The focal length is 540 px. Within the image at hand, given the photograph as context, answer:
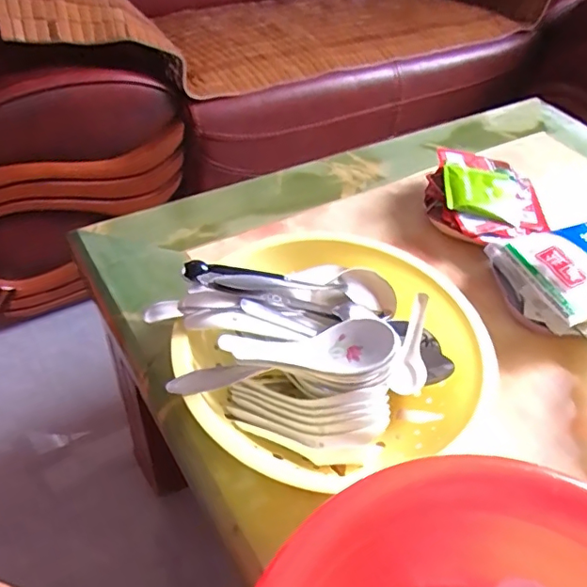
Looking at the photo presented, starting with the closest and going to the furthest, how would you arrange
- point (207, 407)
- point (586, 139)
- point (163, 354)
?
point (207, 407) → point (163, 354) → point (586, 139)

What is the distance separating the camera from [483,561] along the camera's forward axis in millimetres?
359

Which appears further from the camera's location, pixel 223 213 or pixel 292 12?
pixel 292 12

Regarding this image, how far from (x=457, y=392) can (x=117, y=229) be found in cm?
39.7

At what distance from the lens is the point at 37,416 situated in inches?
39.57

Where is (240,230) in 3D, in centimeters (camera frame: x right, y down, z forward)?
(-6.2, -7.4, 62.5)

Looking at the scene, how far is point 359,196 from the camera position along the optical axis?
680mm

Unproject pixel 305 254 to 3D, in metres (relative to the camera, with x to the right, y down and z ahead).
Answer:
(0.011, -0.037, 0.515)

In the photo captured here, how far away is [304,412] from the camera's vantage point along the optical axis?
0.419 meters

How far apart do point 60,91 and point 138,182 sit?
0.204m

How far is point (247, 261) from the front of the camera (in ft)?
1.647

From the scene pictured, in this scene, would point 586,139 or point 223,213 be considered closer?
point 223,213

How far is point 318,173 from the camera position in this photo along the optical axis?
0.702 metres

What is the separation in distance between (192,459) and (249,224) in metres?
0.293

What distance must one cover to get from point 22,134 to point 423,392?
2.610 feet

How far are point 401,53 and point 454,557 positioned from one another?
114.3 cm

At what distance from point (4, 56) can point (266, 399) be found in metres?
0.727

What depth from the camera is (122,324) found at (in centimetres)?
51.7

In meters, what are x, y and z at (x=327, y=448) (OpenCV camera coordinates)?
(0.026, 0.117, 0.408)

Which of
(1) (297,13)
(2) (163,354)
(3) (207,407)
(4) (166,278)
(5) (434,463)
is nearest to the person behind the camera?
(5) (434,463)

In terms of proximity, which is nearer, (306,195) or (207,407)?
(207,407)

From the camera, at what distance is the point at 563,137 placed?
33.38 inches

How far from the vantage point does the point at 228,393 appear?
44.2cm
